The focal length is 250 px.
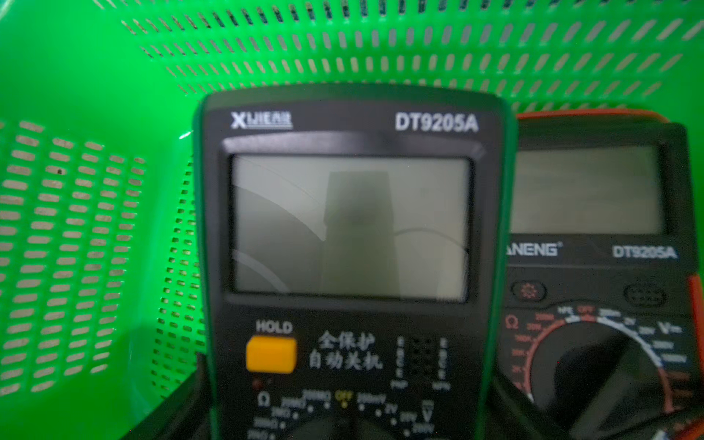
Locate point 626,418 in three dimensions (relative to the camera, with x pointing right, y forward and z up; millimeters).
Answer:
(100, 88, -67)

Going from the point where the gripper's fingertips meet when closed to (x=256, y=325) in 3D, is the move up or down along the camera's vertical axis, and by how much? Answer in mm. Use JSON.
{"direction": "up", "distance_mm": 26}

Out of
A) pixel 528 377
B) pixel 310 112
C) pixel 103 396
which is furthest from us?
pixel 103 396

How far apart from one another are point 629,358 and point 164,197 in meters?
0.268

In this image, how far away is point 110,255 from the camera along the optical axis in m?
0.165

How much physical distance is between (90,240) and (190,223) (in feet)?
0.179

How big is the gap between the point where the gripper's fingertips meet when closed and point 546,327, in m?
0.078

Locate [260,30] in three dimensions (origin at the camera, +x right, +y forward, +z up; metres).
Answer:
(-0.043, 0.122, 0.086)

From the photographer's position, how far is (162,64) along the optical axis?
0.469 ft

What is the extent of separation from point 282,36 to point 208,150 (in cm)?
9.4

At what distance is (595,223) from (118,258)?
0.876 feet

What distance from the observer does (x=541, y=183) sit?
0.347 ft

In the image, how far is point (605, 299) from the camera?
9.5 cm

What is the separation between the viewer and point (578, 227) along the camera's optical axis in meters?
0.100

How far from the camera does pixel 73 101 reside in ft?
0.449

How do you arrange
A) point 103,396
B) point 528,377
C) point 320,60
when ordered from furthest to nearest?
point 103,396 → point 320,60 → point 528,377

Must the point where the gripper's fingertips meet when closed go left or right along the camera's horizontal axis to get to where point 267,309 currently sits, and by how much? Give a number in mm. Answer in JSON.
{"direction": "left", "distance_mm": 20}

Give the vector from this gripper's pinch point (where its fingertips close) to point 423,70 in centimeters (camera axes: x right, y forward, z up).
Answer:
(3.9, 3.5, 12.3)

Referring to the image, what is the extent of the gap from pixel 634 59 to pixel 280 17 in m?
0.156

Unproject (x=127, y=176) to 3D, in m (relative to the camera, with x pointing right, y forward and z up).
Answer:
(-0.153, 0.170, 0.026)

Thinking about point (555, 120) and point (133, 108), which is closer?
point (555, 120)

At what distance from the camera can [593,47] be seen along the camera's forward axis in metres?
0.103

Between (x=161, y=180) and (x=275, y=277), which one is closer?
(x=275, y=277)

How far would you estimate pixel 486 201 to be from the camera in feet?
0.185

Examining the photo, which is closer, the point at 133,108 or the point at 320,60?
the point at 320,60

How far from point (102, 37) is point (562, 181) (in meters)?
0.229

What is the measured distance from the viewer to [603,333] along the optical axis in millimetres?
93
